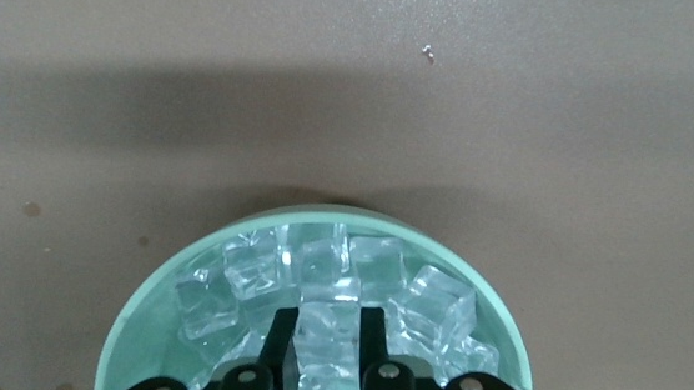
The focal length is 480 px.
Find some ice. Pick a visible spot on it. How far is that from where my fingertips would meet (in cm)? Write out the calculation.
Where the fingertips would meet: pixel (329, 335), depth ≈ 16.4 cm
Ice: pixel (376, 258), depth ≈ 16.6 cm
Ahead = object depth - fingertip depth = 16.6 - 16.4 = 0.2 cm
Right of the fingertips ≈ 1.6 cm
Down from the fingertips ≈ -2.6 cm
Distance = sqrt(ahead^2 + right^2 + down^2) = sqrt(0.2^2 + 1.6^2 + (-2.6)^2) = 3.1 cm
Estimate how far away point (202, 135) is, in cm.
18.1
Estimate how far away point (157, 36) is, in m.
0.173
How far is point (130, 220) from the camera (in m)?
0.187
